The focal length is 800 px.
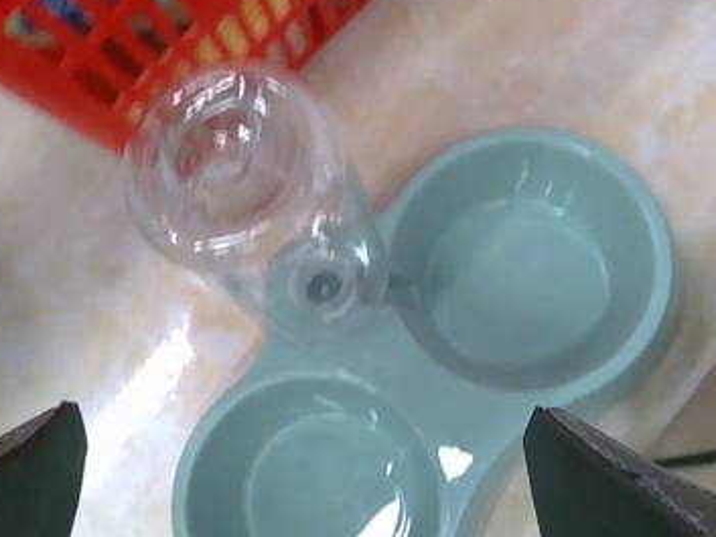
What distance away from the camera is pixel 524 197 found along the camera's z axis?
1.370 ft

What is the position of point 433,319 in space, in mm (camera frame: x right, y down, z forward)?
(39, 27, 417)

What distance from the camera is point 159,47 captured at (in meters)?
0.34

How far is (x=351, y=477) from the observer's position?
411 millimetres

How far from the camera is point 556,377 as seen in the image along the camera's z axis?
38.0cm

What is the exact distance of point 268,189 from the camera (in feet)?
0.72

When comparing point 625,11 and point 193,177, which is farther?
point 625,11

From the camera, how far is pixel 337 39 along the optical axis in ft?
1.58

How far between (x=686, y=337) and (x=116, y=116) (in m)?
0.30

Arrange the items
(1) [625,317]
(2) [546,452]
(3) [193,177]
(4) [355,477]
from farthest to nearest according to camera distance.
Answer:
(4) [355,477] → (1) [625,317] → (3) [193,177] → (2) [546,452]

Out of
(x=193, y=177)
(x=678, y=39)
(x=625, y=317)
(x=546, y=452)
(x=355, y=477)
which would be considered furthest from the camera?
(x=678, y=39)

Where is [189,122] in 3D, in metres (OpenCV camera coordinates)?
(-0.047, -0.041, 0.225)

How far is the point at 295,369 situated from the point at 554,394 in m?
0.12

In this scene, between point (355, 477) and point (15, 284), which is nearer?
point (355, 477)

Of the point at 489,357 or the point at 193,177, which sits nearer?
the point at 193,177

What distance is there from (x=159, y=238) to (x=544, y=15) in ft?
1.05

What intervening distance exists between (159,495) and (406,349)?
0.548ft

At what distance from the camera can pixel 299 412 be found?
40.3cm

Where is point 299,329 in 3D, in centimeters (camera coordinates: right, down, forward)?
(-2.8, 2.9, 36.9)

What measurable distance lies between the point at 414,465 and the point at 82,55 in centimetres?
23.6

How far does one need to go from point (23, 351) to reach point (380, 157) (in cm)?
24.0

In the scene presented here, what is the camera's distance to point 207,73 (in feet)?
0.75

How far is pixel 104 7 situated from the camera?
292 mm
